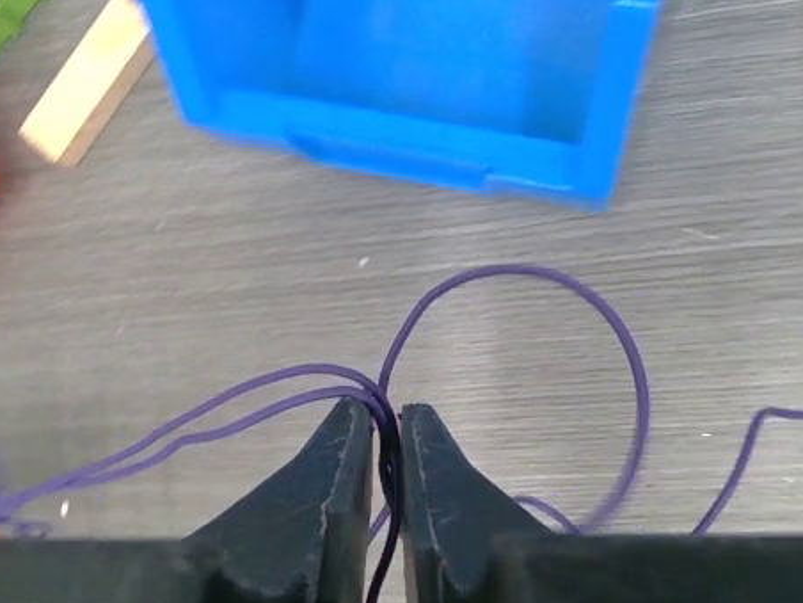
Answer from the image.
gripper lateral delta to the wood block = left by 12.2 cm
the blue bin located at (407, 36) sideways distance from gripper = right by 0.6 cm
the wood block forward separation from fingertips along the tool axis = 21.5 cm
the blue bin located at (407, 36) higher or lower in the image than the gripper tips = higher
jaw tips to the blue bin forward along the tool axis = 20.8 cm
